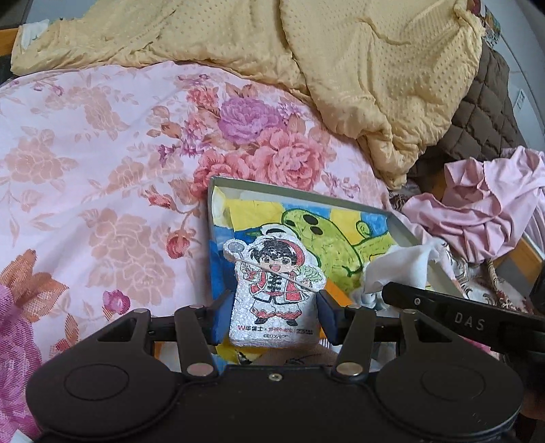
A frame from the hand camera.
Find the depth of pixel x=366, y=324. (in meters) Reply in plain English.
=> Pixel x=366, y=324 sits 0.086 m from the camera.
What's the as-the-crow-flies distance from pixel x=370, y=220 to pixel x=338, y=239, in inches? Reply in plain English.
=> Straight-line distance, pixel x=370, y=220 to pixel x=338, y=239: 4.5 in.
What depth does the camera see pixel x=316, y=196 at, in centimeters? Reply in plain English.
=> The camera sees pixel x=316, y=196 at a depth of 40.8 cm.
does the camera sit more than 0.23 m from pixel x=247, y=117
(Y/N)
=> Y
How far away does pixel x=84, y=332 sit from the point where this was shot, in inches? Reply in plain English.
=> The camera is separated from pixel x=84, y=332 by 5.1 in.
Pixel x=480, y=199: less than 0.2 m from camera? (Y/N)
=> N
